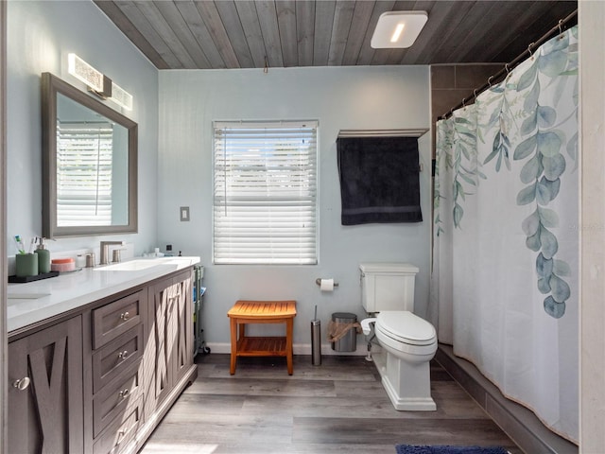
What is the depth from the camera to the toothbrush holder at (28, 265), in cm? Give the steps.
Edge pixels: (26, 253), (26, 277)
Physical size across the line of sight: about 10.7 cm
Size in pixels = 277 - 253 = 24 px
Focal length: about 270 px
Depth = focal length * physical size / size in pixels = 270 * 10.7 / 24 = 120.4 cm
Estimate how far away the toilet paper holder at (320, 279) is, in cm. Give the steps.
Edge pixels: (315, 282), (338, 283)
Physical size across the line of sight: about 19.9 cm
Size in pixels = sqrt((338 - 315)^2 + (283 - 282)^2) = 23 px
Depth = focal length * physical size / size in pixels = 270 * 19.9 / 23 = 233.6 cm
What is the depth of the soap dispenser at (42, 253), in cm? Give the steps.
Edge pixels: (40, 237), (46, 273)
Physical size across the line of sight: about 17.1 cm
Size in pixels = sqrt((46 - 40)^2 + (273 - 237)^2) = 36 px
Depth = focal length * physical size / size in pixels = 270 * 17.1 / 36 = 128.2 cm
